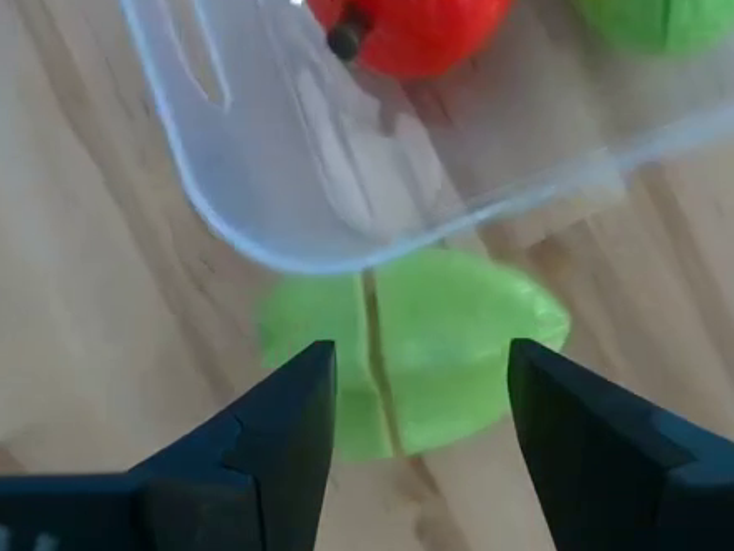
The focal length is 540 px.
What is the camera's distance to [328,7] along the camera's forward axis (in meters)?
0.128

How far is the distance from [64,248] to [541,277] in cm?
14.8

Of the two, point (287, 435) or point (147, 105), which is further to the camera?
point (147, 105)

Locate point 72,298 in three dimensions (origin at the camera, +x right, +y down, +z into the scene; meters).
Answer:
(-0.093, 0.007, 0.172)

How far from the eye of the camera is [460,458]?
0.522ft

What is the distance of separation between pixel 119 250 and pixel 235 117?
0.182ft

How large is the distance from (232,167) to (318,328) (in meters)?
0.056

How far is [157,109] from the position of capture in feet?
0.552

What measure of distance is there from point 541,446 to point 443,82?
0.110 m

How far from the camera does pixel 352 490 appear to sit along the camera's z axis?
16.3 cm

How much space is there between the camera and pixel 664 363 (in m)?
0.153

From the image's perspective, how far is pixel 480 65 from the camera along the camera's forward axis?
6.19 inches

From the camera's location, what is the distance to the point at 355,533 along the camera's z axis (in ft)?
0.534

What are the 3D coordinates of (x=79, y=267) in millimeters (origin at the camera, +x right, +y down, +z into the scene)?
(-91, -3, 171)

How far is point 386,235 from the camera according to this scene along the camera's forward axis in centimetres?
16.1

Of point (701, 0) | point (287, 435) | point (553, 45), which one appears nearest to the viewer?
point (287, 435)

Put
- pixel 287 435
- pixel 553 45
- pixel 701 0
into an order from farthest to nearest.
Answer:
1. pixel 553 45
2. pixel 701 0
3. pixel 287 435

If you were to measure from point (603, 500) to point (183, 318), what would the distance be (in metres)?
0.132

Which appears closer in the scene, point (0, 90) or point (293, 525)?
point (293, 525)

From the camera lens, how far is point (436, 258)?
159mm

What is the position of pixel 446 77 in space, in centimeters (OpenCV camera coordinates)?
(2.4, -5.8, 15.8)

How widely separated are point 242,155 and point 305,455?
0.111m

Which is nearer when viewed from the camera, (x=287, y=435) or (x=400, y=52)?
(x=287, y=435)
